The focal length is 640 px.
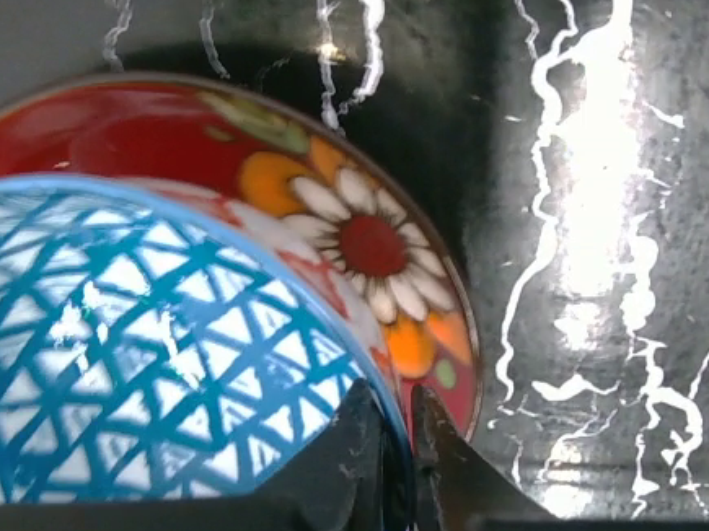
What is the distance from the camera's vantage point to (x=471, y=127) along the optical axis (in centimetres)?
15.6

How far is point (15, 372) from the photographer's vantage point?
0.532 ft

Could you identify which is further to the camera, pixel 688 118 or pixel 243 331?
pixel 243 331

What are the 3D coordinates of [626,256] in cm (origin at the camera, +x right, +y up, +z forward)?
(7.2, 0.2, 16.3)

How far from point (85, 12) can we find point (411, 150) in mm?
84

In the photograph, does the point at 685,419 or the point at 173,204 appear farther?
the point at 685,419

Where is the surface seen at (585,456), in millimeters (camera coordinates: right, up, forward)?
(75, -62, 195)

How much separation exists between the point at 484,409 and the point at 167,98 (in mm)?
125

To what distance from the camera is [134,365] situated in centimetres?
17.4

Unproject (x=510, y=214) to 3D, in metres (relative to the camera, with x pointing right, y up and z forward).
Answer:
(0.041, 0.013, 0.164)

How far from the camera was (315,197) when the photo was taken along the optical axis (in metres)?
0.155

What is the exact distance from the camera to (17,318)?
0.527 feet

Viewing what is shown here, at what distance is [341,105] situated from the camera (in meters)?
0.159

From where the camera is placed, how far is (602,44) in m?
0.142

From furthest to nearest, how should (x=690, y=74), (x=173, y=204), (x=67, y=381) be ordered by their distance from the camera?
(x=67, y=381) > (x=690, y=74) > (x=173, y=204)

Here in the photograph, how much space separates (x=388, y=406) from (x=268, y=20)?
0.315 ft

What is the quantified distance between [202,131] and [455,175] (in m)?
0.062

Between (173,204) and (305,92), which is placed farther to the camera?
(305,92)

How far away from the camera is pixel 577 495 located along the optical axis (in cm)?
20.3

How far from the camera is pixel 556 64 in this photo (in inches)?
5.73

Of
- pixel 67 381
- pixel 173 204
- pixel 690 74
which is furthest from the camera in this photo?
pixel 67 381

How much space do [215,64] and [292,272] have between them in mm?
72
